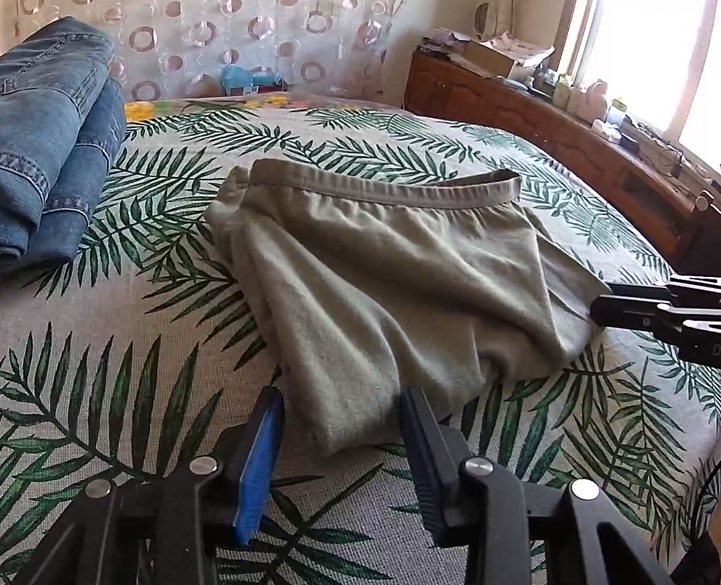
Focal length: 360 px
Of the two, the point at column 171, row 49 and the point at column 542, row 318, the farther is the point at column 171, row 49.
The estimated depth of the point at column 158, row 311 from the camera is 5.5 inches.
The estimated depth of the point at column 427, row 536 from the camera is 3.9 inches.
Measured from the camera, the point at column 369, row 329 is 4.9 inches away.
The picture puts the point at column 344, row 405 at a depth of 4.2 inches.
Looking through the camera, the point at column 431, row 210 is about 6.6 inches away.
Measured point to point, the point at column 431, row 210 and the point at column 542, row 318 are 2.8 inches apart.
